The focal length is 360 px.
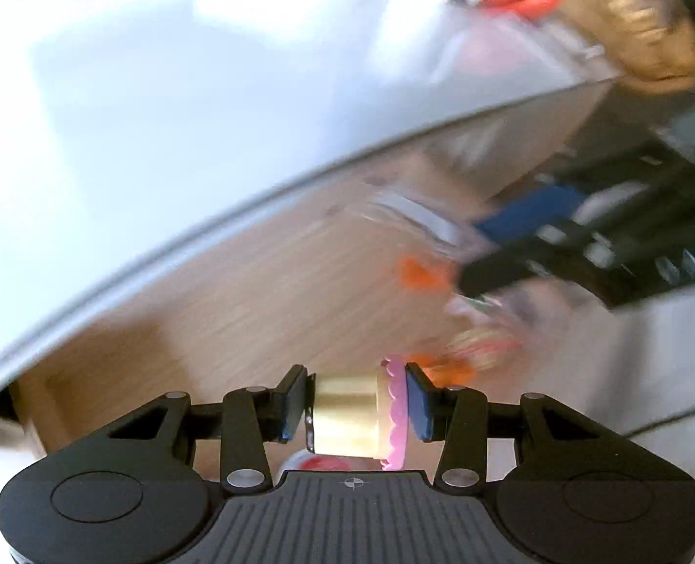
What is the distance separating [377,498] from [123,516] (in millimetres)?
45

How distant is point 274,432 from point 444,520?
6.0cm

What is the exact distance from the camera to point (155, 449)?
0.063 metres

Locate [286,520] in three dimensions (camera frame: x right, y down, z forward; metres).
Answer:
(-0.010, 0.039, 0.049)

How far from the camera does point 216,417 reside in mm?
88

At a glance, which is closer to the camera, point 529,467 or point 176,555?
point 176,555

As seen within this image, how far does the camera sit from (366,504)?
54 millimetres

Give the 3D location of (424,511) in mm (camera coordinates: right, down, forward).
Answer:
(13, 38, 51)

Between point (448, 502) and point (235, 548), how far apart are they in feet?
0.119

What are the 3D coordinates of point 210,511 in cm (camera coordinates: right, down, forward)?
(-2.4, 3.9, 4.9)

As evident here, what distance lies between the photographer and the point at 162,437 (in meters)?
0.068

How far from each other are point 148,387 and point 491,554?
272mm

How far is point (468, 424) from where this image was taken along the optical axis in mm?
80

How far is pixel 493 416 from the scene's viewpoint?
0.282 ft

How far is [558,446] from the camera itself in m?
0.062

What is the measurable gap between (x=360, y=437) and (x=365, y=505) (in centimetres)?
5.9

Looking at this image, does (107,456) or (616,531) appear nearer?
(616,531)

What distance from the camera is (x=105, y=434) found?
64 mm

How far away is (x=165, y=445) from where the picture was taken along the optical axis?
0.065 metres

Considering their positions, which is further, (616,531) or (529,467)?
(529,467)

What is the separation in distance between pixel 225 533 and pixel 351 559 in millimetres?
20
